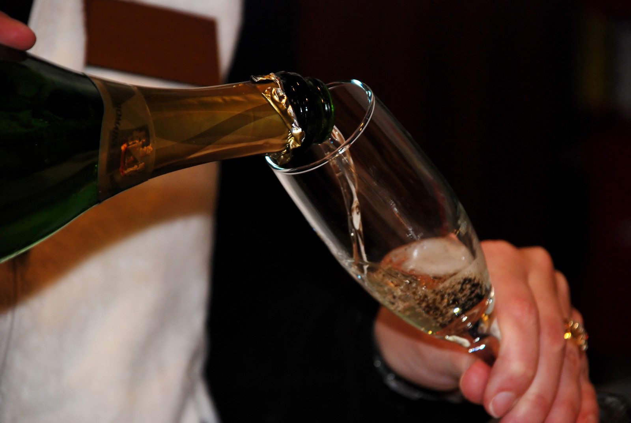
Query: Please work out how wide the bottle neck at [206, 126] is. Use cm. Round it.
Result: 3
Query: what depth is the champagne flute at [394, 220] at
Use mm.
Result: 387
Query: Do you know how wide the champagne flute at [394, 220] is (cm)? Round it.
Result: 6
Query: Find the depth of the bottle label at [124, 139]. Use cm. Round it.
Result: 36
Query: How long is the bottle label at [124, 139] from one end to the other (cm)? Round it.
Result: 4
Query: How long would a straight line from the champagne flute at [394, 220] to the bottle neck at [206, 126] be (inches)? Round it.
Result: 4
